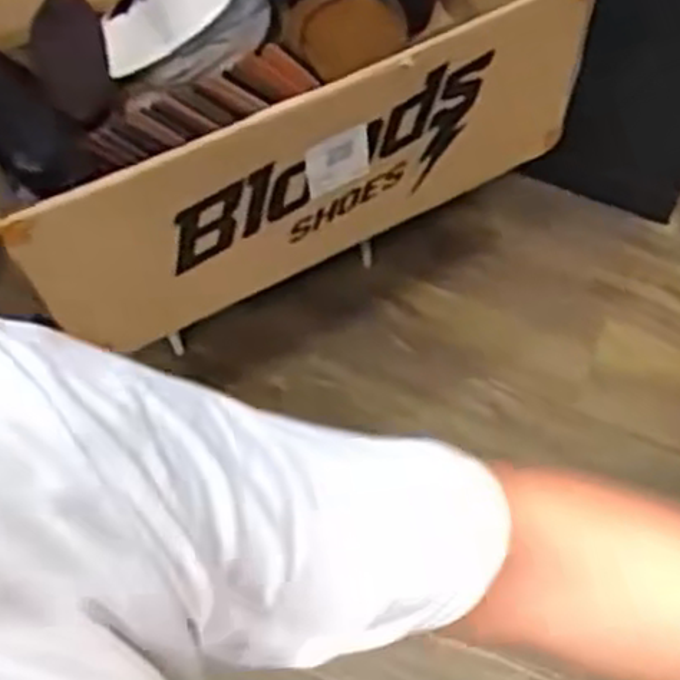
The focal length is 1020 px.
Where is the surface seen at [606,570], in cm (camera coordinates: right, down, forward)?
(11.4, 9.8, 43.3)

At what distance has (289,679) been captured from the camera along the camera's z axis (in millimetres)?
1516

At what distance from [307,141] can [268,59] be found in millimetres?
286

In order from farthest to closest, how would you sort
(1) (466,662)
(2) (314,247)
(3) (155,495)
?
(1) (466,662), (2) (314,247), (3) (155,495)

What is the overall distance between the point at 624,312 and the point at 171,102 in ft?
2.80

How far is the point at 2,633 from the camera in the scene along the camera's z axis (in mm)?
247

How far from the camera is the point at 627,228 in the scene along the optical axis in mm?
1792

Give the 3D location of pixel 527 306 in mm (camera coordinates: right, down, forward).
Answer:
(329, -60, 1762)

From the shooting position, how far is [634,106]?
1.77 m

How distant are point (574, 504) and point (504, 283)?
1.36 meters

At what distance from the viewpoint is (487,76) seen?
1.14 m

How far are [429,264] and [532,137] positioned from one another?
541mm

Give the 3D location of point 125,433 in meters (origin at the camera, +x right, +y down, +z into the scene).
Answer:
(-0.057, 0.025, 0.283)

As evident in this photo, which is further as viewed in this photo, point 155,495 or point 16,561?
point 155,495

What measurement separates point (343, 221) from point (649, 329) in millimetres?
718

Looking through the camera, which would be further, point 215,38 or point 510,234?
point 510,234

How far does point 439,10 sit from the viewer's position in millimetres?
1396

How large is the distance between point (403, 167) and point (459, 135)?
0.268 feet

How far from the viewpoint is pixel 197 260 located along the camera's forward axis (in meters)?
1.15

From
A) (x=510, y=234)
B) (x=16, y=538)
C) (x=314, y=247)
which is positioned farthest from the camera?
(x=510, y=234)

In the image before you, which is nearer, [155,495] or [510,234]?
[155,495]

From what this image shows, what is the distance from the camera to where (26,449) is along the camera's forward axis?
0.835 ft

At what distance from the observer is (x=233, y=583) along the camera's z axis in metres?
0.31
